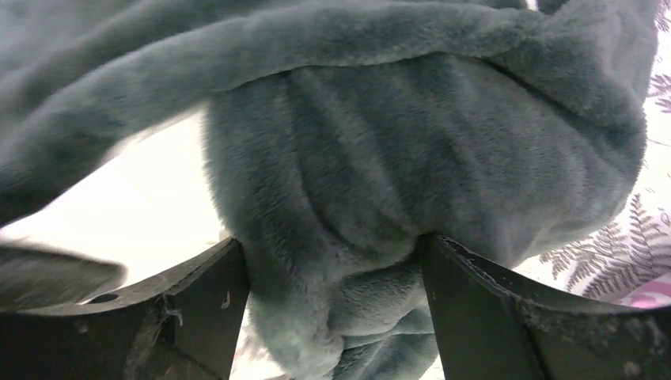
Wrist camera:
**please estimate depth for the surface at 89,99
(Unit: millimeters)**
117 millimeters

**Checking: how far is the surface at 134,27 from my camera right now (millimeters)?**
139 millimeters

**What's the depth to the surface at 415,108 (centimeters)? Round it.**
12 centimeters

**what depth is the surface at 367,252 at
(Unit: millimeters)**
130 millimeters

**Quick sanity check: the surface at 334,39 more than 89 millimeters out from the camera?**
Yes

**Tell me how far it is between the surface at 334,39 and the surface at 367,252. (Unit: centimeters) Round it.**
8 centimeters

